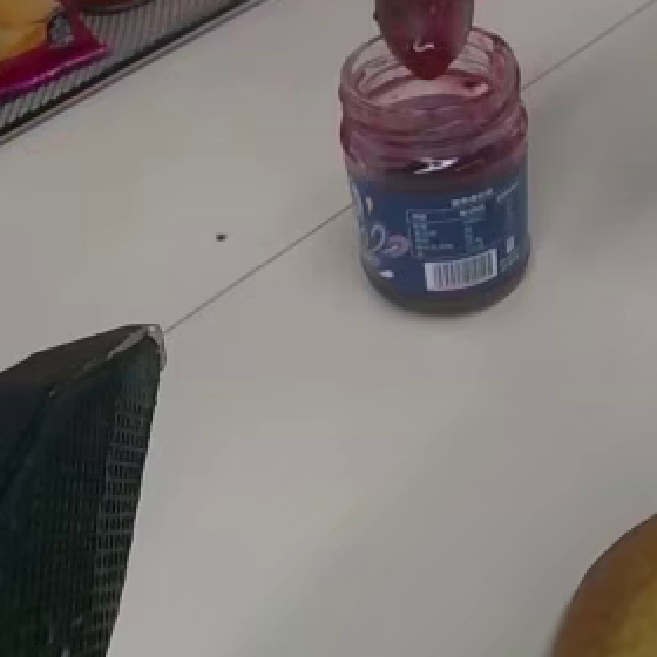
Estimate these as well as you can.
Determine the physical width of the jar at (435,148). Report lengths in cm.
About 5 cm
Tell me the distance from the viewpoint to the jar at (435,148). Report lengths in cm.
About 27 cm
